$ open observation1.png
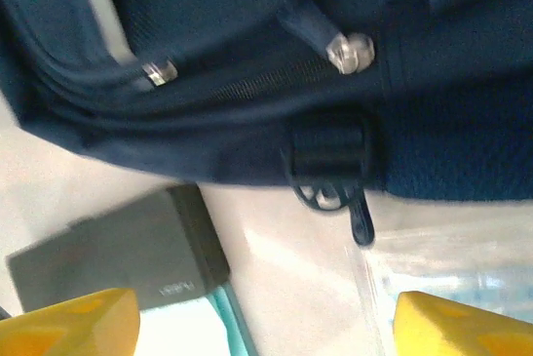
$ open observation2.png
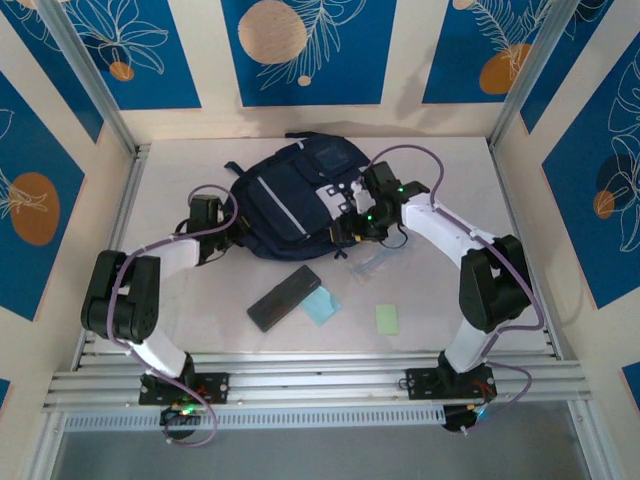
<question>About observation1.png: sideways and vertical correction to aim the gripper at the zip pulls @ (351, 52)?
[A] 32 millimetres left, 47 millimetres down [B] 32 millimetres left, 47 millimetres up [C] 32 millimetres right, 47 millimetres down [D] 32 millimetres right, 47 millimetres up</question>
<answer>D</answer>
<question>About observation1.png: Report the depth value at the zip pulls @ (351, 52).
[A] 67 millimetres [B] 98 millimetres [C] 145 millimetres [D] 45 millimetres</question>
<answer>C</answer>
